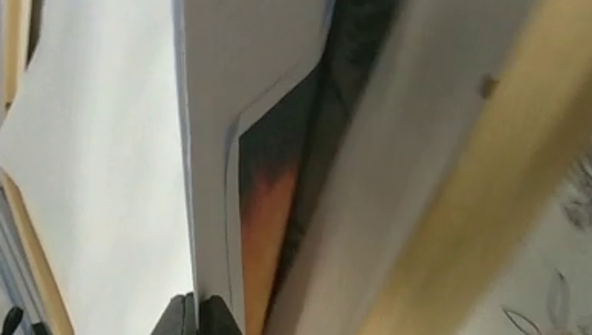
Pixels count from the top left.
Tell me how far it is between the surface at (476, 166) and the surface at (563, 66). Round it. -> roughly 3 centimetres
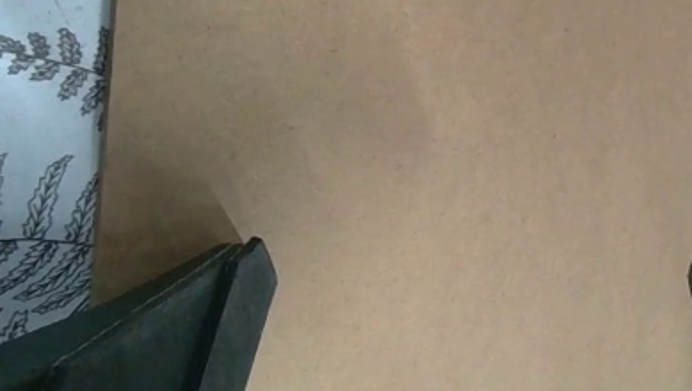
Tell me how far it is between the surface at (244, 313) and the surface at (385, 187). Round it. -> roughly 5 centimetres
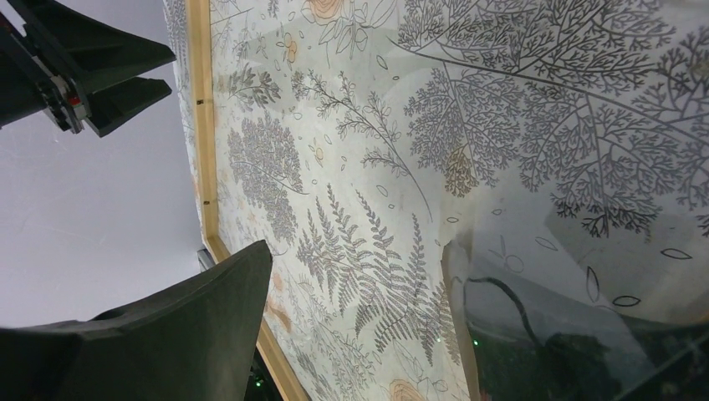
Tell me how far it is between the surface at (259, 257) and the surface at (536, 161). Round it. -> roughly 10 centimetres
